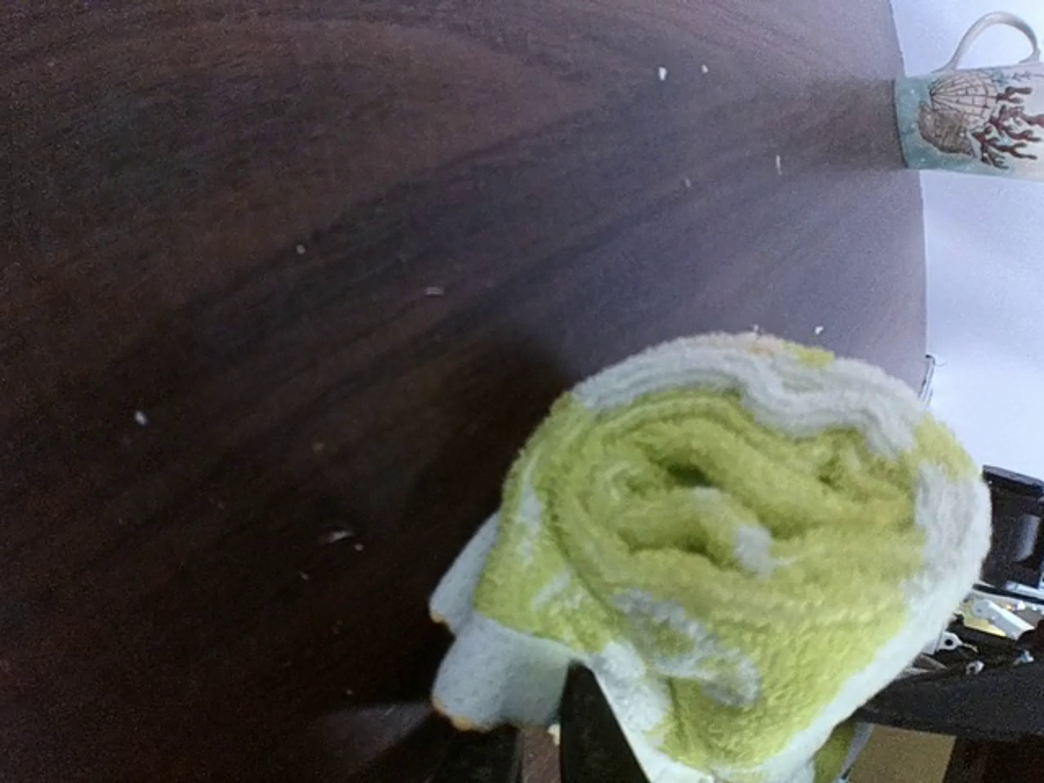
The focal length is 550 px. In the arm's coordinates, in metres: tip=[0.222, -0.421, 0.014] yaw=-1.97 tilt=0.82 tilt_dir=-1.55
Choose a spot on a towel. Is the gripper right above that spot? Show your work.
Towel: pixel (741, 526)
Spot straight below the gripper: (542, 692)
Offset right in the image ≈ 0.007 m
Offset up in the image ≈ 0.039 m
Image right, in the arm's axes = (cos(yaw), sin(yaw)) = (cos(-1.97), sin(-1.97)) = (-0.389, -0.921)
Image up, in the arm's axes = (-sin(yaw), cos(yaw)) = (0.921, -0.389)
Move = offset right × image right + offset up × image up = 0.007 × (-0.389, -0.921) + 0.039 × (0.921, -0.389) = (0.033, -0.022) m
Target = tip + move = (0.222, -0.421) + (0.033, -0.022) = (0.255, -0.443) m
Distance to move = √(0.033² + (-0.022)²) = 0.040 m
Lined up (within 0.02 m)? 0.040 ≥ 0.02, so no
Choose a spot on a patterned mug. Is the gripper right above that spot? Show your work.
Patterned mug: pixel (973, 121)
Spot straight below the gripper: (542, 692)
Offset right in the image ≈ 0.352 m
Offset up in the image ≈ 0.231 m
Image right, in the arm's axes = (cos(yaw), sin(yaw)) = (cos(-1.97), sin(-1.97)) = (-0.389, -0.921)
Image up, in the arm's axes = (-sin(yaw), cos(yaw)) = (0.921, -0.389)
Move = offset right × image right + offset up × image up = 0.352 × (-0.389, -0.921) + 0.231 × (0.921, -0.389) = (0.076, -0.414) m
Target = tip + move = (0.222, -0.421) + (0.076, -0.414) = (0.298, -0.835) m
Distance to move = √(0.076² + (-0.414)²) = 0.421 m
Lined up (within 0.02 m)? 0.421 ≥ 0.02, so no
